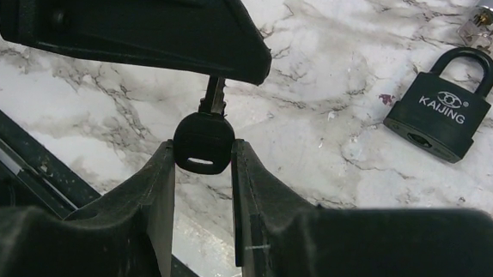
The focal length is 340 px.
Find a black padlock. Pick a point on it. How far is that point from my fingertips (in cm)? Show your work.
Where the fingertips would meet: pixel (210, 151), depth ~ 14.9 cm
Black padlock: pixel (441, 109), depth ~ 24.2 cm
Forward = object depth - fingertip depth = 24.2 - 14.9 = 9.3 cm
Right of the fingertips ~ 16.4 cm
Down from the fingertips ~ -1.8 cm
Straight-line distance = sqrt(forward**2 + right**2 + down**2) = sqrt(9.3**2 + 16.4**2 + (-1.8)**2) = 18.9 cm
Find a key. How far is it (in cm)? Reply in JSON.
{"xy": [202, 140], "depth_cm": 14.2}
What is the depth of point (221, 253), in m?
0.283
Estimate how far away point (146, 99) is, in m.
0.353
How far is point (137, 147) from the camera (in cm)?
33.8
